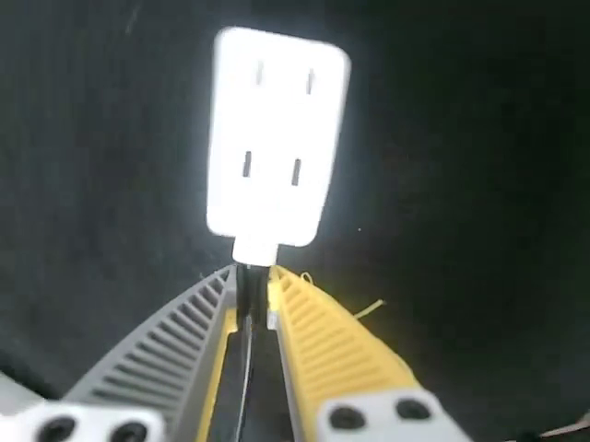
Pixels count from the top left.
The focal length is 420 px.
Q: Please determine how far apart the white outlet block at pixel (277, 138) and the point at (541, 220) are. Measure in cm. A rough figure will do. Just the number.
A: 12
Q: What is the distance between the camera and the white outlet block at pixel (277, 138) in cm? A rough figure will do. Just the number.
A: 11
Q: Quick one: the point at (350, 138) nearer the lens than the point at (380, 355)? True or false?
A: false
Q: Based on this photo, what's the distance between the point at (35, 120) and the point at (380, 355) in cm? A rough figure will do. Just the number.
A: 13
Q: From where this photo was taken, how far away is the point at (551, 303) in cm? A rough figure will do. Just the number.
A: 18
Q: What's the length of the vector from the point at (551, 303) to the point at (60, 202) in cm? A rough figure will do. Just the number.
A: 20
Q: Can you estimate how far the point at (350, 138) is from the point at (23, 211) in cm? A rough figure will do. Just the number.
A: 12
